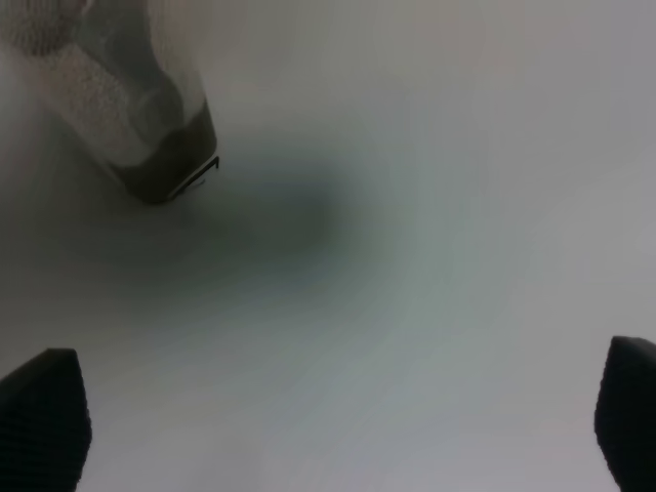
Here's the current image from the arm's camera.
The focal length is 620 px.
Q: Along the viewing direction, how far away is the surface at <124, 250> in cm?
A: 22.7
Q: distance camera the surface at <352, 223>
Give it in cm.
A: 24.0
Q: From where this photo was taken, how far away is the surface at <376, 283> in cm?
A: 23.7
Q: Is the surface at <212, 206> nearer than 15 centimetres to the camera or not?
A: no
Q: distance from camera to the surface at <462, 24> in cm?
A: 26.0
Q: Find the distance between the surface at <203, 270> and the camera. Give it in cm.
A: 22.9
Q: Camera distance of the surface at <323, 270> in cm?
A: 23.5
